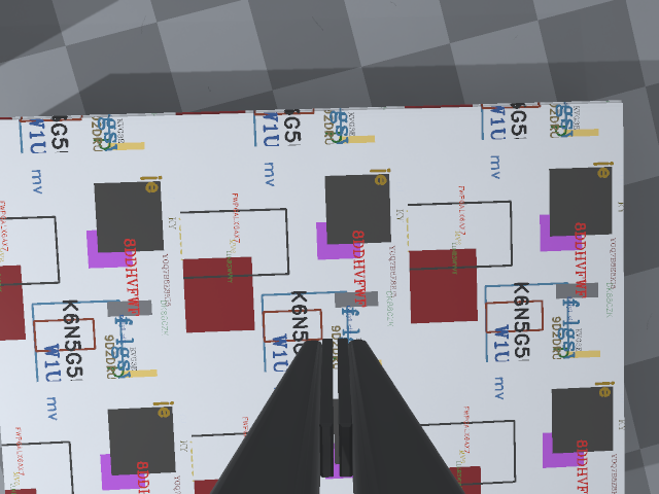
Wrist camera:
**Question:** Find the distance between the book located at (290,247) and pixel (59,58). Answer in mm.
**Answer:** My estimate is 112 millimeters.

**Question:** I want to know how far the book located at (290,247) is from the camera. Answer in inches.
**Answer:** Maybe 8.1 inches.

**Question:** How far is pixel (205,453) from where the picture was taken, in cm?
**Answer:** I'd say 21.0 centimeters.

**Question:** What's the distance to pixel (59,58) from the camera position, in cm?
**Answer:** Estimated at 22.6 centimeters.

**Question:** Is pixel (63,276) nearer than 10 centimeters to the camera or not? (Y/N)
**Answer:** N

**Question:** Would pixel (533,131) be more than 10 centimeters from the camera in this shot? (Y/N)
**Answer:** Y

